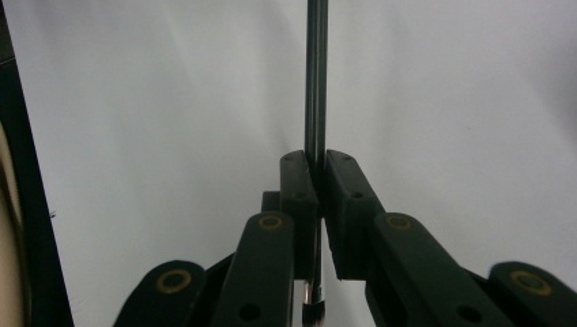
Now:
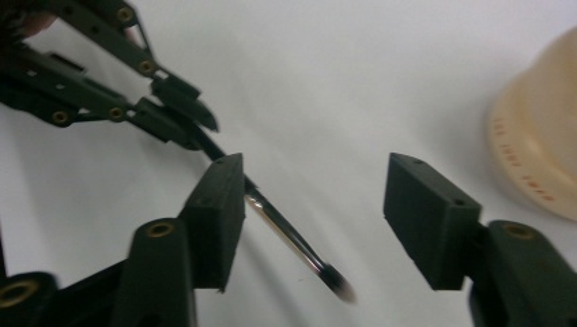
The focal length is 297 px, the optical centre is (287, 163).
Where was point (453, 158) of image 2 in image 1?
[571, 104]
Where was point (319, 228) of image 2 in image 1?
[381, 169]
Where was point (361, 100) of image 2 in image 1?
[458, 14]
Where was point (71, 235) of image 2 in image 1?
[103, 143]
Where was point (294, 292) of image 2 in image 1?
hidden
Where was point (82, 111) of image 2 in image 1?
moved
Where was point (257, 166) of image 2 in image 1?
hidden
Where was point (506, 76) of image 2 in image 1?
out of view
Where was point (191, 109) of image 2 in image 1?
moved
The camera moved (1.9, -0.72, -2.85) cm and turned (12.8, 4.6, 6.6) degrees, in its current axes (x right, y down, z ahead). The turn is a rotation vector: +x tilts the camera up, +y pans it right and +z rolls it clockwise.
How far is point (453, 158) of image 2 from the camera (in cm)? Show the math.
Same point in image 1: (571, 104)
Lens distortion: small
Without the rotation = (571, 104) rotated by (-12.8, -4.6, -6.6) degrees = (517, 145)
Parallax in x = 517 - 453 = 64 px
Pixels from centre = 517 - 287 = 230 px
Depth = (focal length × move right - pixels from centre × move ahead) / parallax = (297 × 1.9 - 230 × (-2.85)) / 64 = (564.3 - (-655.5)) / 64 = 1219.8 / 64 = 19.1 cm
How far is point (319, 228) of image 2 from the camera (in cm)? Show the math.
Same point in image 1: (381, 169)
Lens distortion: small
Without the rotation = (381, 169) rotated by (-12.8, -4.6, -6.6) degrees = (361, 226)
Parallax in x = 361 - 319 = 42 px
Pixels from centre = 361 - 287 = 74 px
Depth = (focal length × move right - pixels from centre × move ahead) / parallax = (297 × 1.9 - 74 × (-2.85)) / 42 = (564.3 - (-210.9)) / 42 = 775.2 / 42 = 18.5 cm
